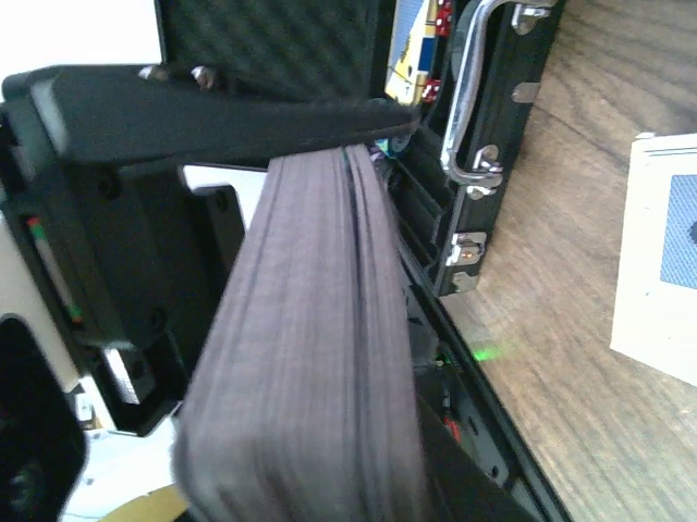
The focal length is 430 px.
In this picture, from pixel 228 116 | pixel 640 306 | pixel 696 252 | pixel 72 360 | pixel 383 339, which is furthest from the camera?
pixel 640 306

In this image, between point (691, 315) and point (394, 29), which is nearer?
point (691, 315)

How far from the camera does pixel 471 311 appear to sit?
335mm

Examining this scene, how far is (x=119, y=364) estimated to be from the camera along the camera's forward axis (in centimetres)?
12.4

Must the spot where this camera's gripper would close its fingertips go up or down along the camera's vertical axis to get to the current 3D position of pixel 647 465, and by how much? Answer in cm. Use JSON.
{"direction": "down", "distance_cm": 6.0}

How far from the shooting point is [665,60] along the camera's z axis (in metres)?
0.17

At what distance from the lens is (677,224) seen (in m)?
0.15

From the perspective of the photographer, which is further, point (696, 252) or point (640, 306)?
point (640, 306)

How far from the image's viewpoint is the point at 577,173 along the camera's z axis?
0.722ft

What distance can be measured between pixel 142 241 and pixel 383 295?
7.9 cm

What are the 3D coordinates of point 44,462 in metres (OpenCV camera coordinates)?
(-0.066, 0.044, 0.092)

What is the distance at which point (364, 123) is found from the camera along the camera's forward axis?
10.4 centimetres

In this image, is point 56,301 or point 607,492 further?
point 607,492

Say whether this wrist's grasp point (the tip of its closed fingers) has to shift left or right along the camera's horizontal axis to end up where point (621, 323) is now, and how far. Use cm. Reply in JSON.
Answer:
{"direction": "right", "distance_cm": 11.5}

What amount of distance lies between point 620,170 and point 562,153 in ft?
0.12

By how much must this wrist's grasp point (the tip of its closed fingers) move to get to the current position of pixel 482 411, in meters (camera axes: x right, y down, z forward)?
(0.100, 0.078, 0.220)

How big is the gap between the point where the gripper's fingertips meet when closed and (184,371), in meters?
0.07

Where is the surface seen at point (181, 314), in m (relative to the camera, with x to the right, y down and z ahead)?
(-0.052, 0.017, 0.133)

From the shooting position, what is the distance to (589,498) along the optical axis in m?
0.23

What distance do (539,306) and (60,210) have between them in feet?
0.81

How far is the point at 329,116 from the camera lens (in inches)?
4.01

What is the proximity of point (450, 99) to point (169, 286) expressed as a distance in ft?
0.87

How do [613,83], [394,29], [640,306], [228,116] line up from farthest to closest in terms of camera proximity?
[394,29] > [613,83] > [640,306] > [228,116]

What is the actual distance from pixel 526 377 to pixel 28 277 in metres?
0.27

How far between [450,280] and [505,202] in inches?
2.67

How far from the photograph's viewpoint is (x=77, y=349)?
4.68 inches

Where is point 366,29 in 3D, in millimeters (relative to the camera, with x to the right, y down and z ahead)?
(19, -218, 397)
